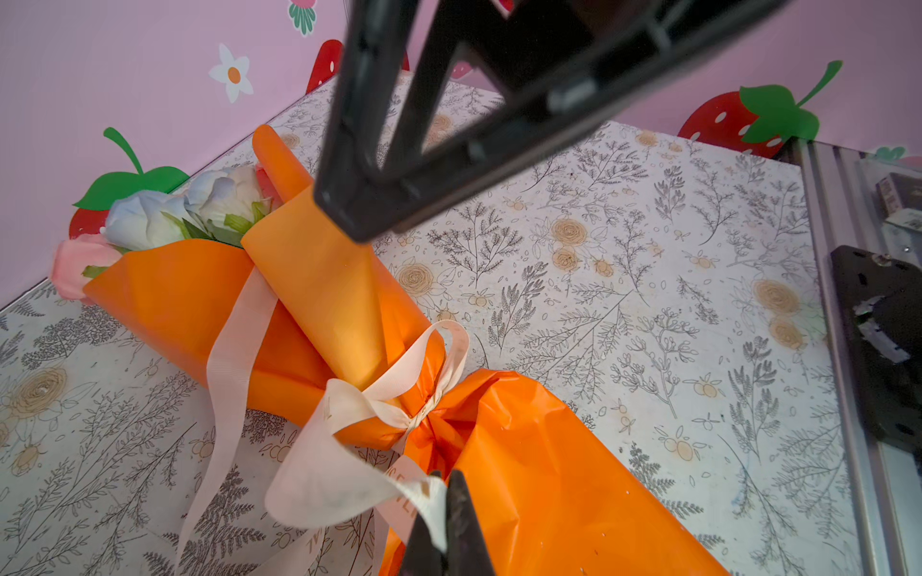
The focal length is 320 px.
If this photo were mirrored left to right, would the bouquet at 321,306 end up on the left half? Format: JSON
=> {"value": "no"}
If you guide a person sharing the camera's view toward the bouquet at 321,306 by clock directions, with 12 straight ahead, is it closer to 3 o'clock or 9 o'clock? Format: JSON
=> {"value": "9 o'clock"}
